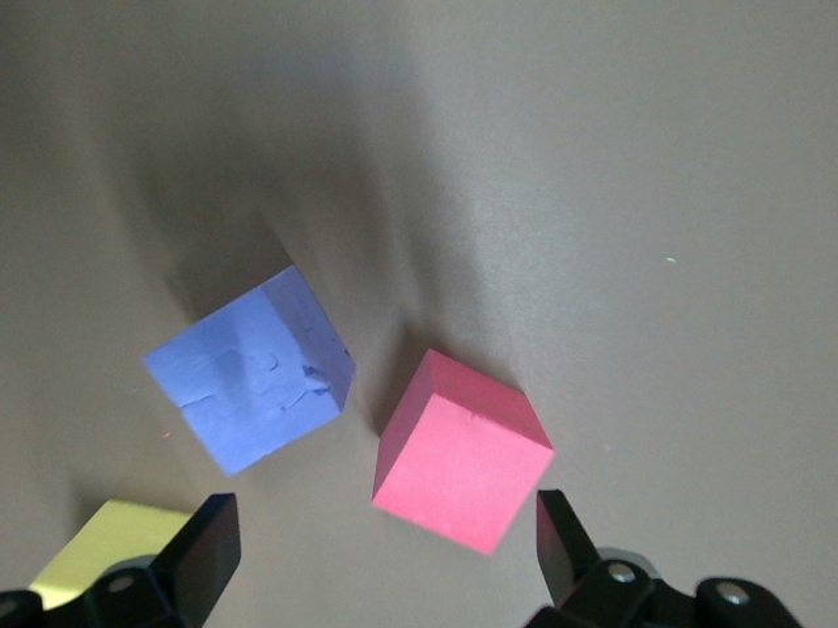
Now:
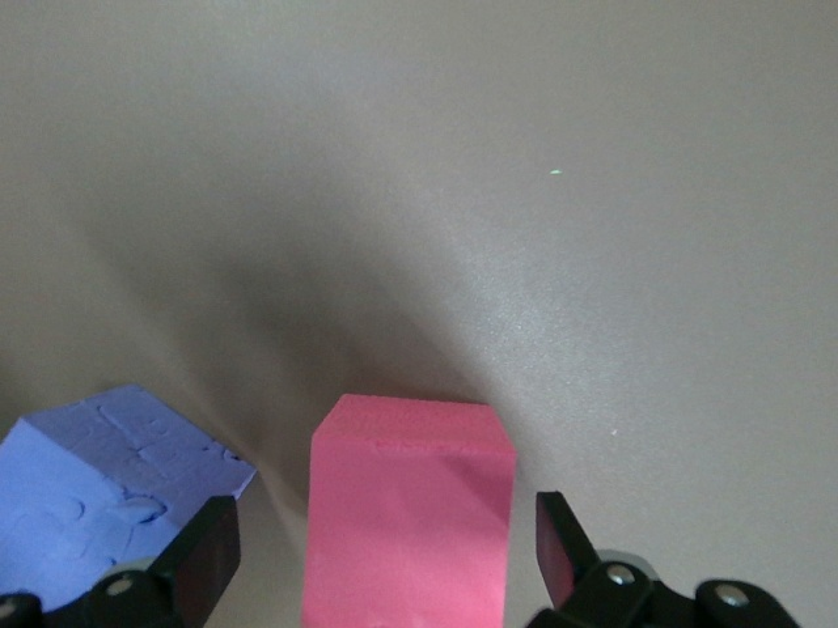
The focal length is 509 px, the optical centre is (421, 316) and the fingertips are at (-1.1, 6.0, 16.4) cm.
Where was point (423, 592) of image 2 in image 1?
[457, 510]
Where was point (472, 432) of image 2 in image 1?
[525, 422]
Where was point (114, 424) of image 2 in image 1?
[296, 304]
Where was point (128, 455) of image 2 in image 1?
[305, 335]
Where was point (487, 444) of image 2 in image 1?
[535, 436]
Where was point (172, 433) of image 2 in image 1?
[319, 321]
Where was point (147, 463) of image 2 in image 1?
[314, 345]
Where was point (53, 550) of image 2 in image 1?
[245, 381]
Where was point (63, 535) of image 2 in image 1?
[256, 376]
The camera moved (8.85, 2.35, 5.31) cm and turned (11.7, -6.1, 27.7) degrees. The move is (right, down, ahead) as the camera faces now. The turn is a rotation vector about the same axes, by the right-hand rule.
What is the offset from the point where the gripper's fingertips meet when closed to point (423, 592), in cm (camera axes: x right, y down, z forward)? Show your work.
Same point in image 1: (457, 510)
Lens distortion: small
Corrected for the turn = (457, 510) rotated by (-11.7, 6.1, -27.7) degrees = (641, 584)
Shift in x = 641 − 423 = 218 px
Pixels from centre = 641 − 421 = 220 px
Depth = (focal length × move right − pixels from centre × move ahead) / shift = (509 × 8.85 − 220 × 5.31) / 218 = (4504.65 − 1168.2) / 218 = 3336.45 / 218 = 15.3 cm
Right of the camera = (x − centre x) × depth / focal length = (423 − 421) × 15.3 / 509 = 0.1 cm
Down from the camera = (y − centre y) × depth / focal length = (592 − 316) × 15.3 / 509 = 8.3 cm
Offset = (right, down, depth) − fingertips = (0.1, 8.3, 15.3) − (-1.1, 6.0, 16.4) = (1.2, 2.3, -1.1) cm
If I closed now, would that point be between the fingertips? no
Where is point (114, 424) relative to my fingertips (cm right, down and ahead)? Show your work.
Same point in image 1: (296, 304)
Lens distortion: small
Corrected for the turn = (296, 304) rotated by (-11.7, 6.1, -27.7) degrees = (381, 452)
Shift in x = 381 − 114 = 267 px
Pixels from centre = 381 − 421 = -40 px
Depth = (focal length × move right − pixels from centre × move ahead) / shift = (509 × 8.85 − (-40) × 5.31) / 267 = (4504.65 − (-212.4)) / 267 = 4717.05 / 267 = 17.7 cm
Right of the camera ≈ -10.9 cm
Down from the camera ≈ 3.8 cm
Offset = (right, down, depth) − fingertips = (-10.9, 3.8, 17.7) − (-1.1, 6.0, 16.4) = (-9.8, -2.2, 1.3) cm
If I closed now, would that point be between the fingertips? no
